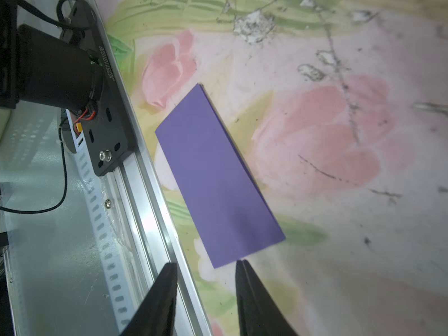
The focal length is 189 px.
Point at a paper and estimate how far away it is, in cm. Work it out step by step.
Position in the image: (217, 180)
Endpoints: (176, 106), (250, 254)
Size in the image = √((250 - 176)² + (254 - 106)²) = 165 px
Actual size ≈ 12.1 cm
Depth = focal length · actual size / size in the image = 189 · 12.1 / 165 = 13.9 cm
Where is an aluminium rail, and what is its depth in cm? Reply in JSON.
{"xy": [146, 203], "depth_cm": 18.5}
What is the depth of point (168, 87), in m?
0.166
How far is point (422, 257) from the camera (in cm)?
8.5
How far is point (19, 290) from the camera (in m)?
0.397
